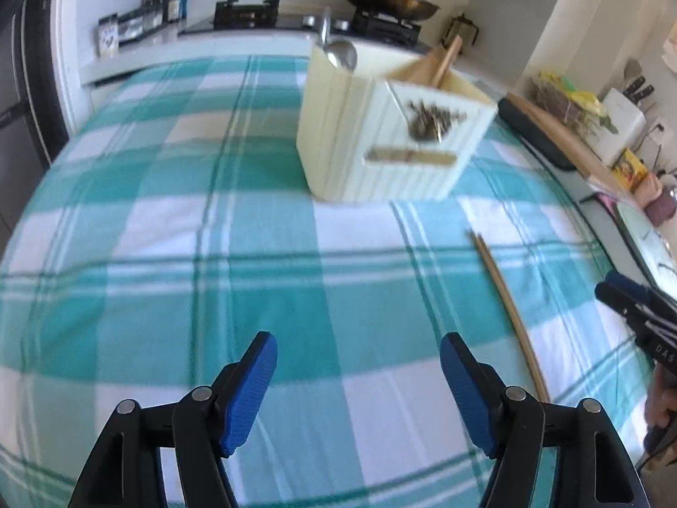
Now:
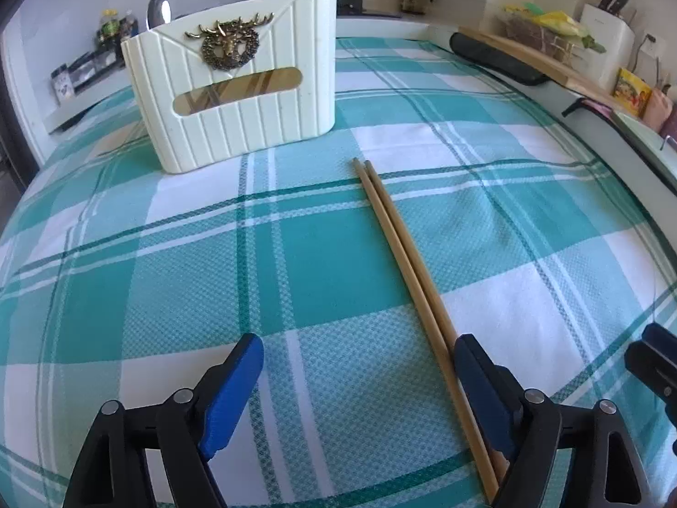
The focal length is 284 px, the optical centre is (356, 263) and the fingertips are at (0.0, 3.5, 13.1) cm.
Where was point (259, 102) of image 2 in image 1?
[422, 170]
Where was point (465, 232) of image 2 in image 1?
[530, 294]
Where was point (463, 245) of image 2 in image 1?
[530, 302]
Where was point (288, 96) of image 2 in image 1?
[440, 171]
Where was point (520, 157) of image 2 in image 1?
[553, 239]
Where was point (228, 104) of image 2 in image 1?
[402, 165]
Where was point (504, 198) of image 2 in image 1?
[546, 271]
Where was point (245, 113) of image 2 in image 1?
[410, 175]
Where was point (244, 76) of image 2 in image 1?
[424, 150]
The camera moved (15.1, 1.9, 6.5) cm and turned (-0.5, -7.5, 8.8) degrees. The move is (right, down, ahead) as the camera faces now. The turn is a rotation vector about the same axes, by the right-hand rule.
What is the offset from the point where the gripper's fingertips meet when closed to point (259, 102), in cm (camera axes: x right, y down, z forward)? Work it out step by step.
In image 1: (422, 170)
Lens distortion: too large to triangulate
Depth by eye ≈ 17.5 cm
Right of the camera ≈ -7.1 cm
Down from the camera ≈ -11.7 cm
From the fingertips = (right, down, depth) - fingertips = (-7.1, -11.7, 17.5) - (0.0, 3.5, 13.1) = (-7.1, -15.2, 4.4) cm
Between the fingers? no
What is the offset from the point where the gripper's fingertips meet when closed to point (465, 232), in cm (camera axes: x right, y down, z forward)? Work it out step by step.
In image 1: (530, 294)
Lens distortion: too large to triangulate
Depth by eye ≈ 16.5 cm
Right of the camera ≈ 6.7 cm
Down from the camera ≈ -1.9 cm
From the fingertips = (right, down, depth) - fingertips = (6.7, -1.9, 16.5) - (0.0, 3.5, 13.1) = (6.7, -5.4, 3.4) cm
Between the fingers? no
